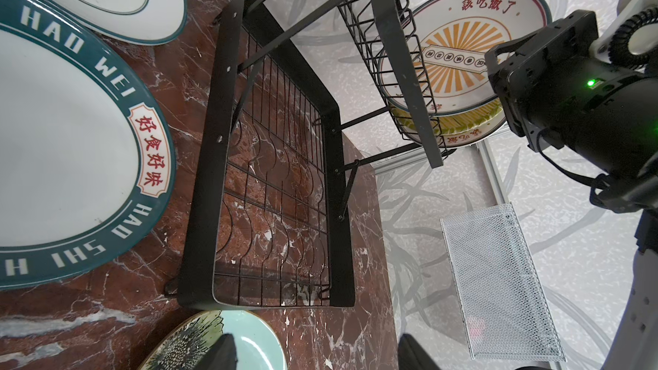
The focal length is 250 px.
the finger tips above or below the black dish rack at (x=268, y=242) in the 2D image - below
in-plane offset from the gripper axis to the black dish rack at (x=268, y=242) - left: 7.8 centimeters and down: 12.9 centimeters
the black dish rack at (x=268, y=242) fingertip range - 29.3 centimeters
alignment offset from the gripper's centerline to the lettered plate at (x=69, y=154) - left: 19.8 centimeters and up: 3.3 centimeters
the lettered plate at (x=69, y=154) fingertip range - 24.0 centimeters
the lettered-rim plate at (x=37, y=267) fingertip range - 19.5 centimeters
